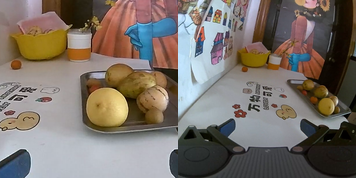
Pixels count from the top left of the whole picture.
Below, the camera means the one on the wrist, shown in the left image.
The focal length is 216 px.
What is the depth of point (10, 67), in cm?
62.8
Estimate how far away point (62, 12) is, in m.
0.82
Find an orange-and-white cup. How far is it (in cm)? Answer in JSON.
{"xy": [79, 45], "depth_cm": 67.7}
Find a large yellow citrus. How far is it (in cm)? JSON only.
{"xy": [107, 107], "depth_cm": 26.4}
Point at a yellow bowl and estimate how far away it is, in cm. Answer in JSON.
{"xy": [41, 45], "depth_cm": 65.5}
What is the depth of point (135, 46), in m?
1.01
